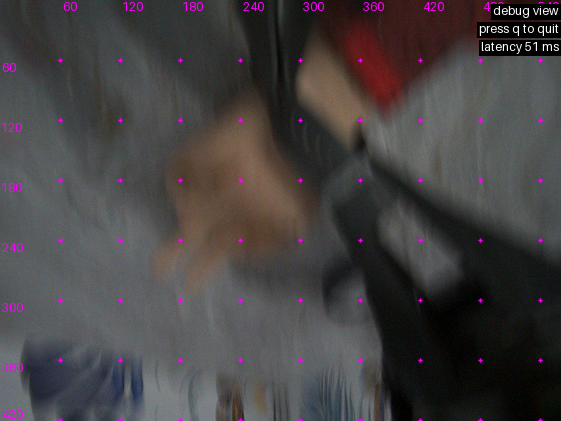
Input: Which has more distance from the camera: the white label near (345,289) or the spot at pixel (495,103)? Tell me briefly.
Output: the white label near (345,289)
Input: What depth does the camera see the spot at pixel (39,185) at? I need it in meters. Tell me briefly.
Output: 0.183 m, roughly.
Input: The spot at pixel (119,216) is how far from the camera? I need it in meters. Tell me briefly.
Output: About 0.207 m.
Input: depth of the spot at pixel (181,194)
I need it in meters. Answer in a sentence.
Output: The camera is 0.129 m from the spot at pixel (181,194).
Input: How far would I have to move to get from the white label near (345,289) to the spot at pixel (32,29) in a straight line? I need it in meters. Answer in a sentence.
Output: That's roughly 0.313 m.
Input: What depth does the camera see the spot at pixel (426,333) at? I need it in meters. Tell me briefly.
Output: Roughly 0.085 m.
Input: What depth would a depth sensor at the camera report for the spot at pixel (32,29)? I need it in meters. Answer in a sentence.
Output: That's 0.126 m.
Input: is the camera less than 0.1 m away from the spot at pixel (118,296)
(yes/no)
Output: No.
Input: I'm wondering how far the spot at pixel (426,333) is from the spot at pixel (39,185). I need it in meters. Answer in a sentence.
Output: I get 0.268 m.
